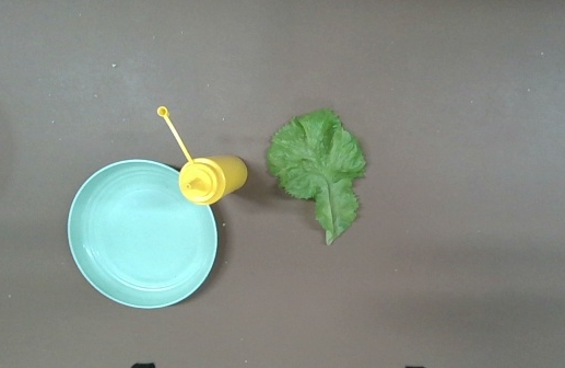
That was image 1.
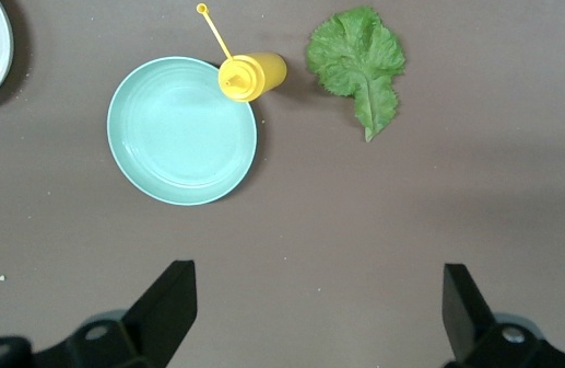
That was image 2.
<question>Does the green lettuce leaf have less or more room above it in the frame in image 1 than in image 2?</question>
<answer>more</answer>
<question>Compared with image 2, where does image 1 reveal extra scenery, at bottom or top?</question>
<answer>top</answer>
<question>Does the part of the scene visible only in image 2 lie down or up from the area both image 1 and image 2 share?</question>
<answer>down</answer>
